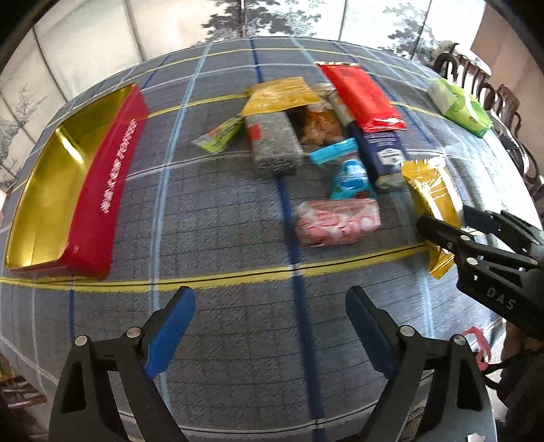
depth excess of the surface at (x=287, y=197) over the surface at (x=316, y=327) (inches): 1.6
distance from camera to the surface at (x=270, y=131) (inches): 6.1
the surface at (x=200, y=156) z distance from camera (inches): 6.9
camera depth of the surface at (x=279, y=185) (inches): 6.5
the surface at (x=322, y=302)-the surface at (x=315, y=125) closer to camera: surface at (x=322, y=302)
